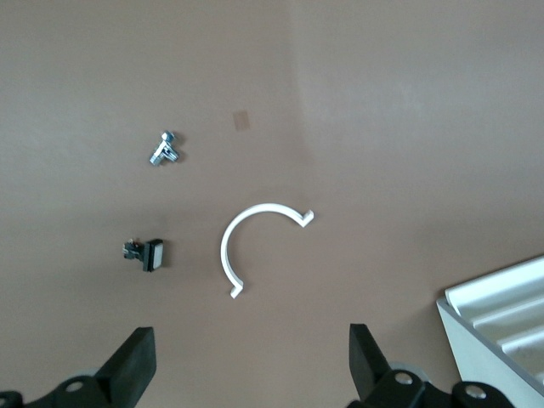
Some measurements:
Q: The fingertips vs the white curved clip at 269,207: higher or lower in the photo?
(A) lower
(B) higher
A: (A)
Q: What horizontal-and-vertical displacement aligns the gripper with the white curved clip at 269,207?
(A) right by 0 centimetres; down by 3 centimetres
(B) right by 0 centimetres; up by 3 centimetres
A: (B)
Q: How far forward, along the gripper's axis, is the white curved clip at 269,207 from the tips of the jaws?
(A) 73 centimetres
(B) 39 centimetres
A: (B)
